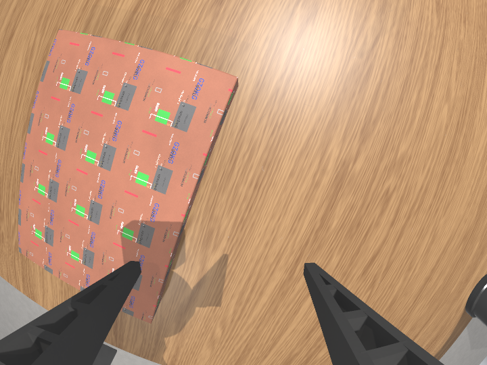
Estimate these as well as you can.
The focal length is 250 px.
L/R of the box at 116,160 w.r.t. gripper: left
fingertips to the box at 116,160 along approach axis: 3.8 inches
